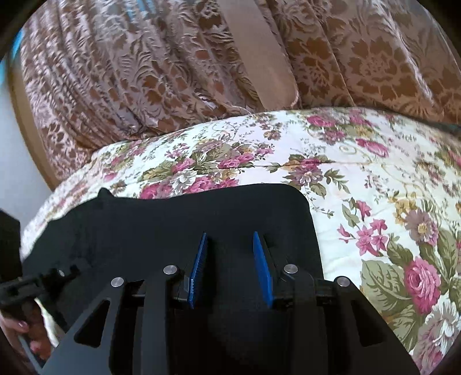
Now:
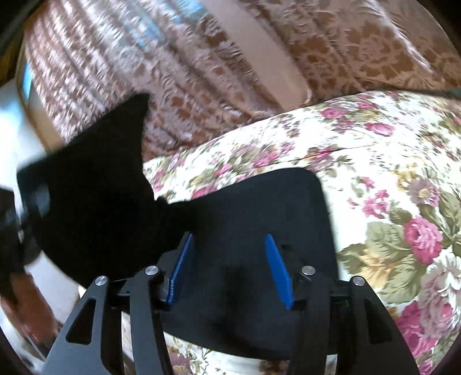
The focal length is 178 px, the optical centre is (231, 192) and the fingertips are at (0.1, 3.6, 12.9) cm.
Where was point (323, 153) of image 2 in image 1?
[309, 163]
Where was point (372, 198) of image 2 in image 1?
[368, 229]
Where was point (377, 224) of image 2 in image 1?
[375, 264]
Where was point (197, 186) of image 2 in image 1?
[150, 180]
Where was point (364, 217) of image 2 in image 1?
[359, 253]
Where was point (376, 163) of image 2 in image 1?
[372, 186]
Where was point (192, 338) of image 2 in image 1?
out of view
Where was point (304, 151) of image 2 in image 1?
[285, 157]
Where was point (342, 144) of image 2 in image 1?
[331, 157]
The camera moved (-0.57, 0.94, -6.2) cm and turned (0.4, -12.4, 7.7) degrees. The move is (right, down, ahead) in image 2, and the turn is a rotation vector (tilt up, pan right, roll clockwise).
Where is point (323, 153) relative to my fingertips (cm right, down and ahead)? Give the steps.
Same point in image 1: (309, 163)
Lens distortion: too large to triangulate
Estimated depth ≈ 26.2 cm
Right of the camera ≈ 15.4 cm
Down from the camera ≈ -6.5 cm
Offset = (right, down, depth) - fingertips = (15.4, -6.5, 26.2) - (0.1, 3.6, 12.9) = (15.3, -10.1, 13.3) cm
Is that point where the fingertips would close? no
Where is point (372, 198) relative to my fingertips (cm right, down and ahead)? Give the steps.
Same point in image 1: (368, 229)
Lens distortion: noticeable, but triangulation still works here
Corrected for the turn = (368, 229) rotated by (-0.4, 12.4, -7.7) degrees = (448, 213)
Shift in x = 448 - 372 = 76 px
Pixels from centre = 448 - 231 = 217 px
Depth = (focal length · move right - pixels from centre · move ahead) / shift = (178 · (-0.57) - 217 · (-6.2)) / 76 = (-101.46 - (-1345.4)) / 76 = 1243.94 / 76 = 16.4 cm
Right of the camera ≈ 17.0 cm
Down from the camera ≈ 0.7 cm
Offset = (right, down, depth) - fingertips = (17.0, 0.7, 16.4) - (0.1, 3.6, 12.9) = (16.9, -2.9, 3.5) cm
Is that point where the fingertips would close? no
